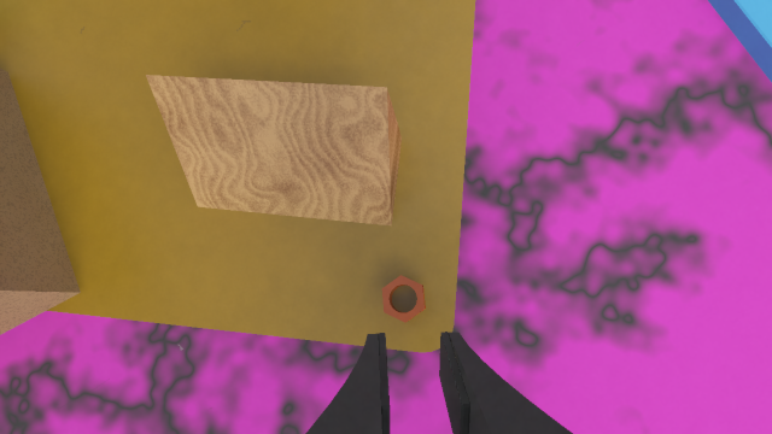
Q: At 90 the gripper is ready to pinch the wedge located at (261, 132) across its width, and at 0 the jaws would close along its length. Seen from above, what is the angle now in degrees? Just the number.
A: 8
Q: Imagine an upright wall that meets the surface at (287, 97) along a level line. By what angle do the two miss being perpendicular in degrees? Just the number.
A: 52
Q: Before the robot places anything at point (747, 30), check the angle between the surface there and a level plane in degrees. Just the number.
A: 90
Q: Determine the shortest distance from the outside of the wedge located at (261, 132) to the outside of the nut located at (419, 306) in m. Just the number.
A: 0.017
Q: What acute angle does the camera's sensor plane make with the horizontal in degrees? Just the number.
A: 13
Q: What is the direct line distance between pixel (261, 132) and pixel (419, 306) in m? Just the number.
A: 0.072
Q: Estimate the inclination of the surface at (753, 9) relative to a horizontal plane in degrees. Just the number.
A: 1
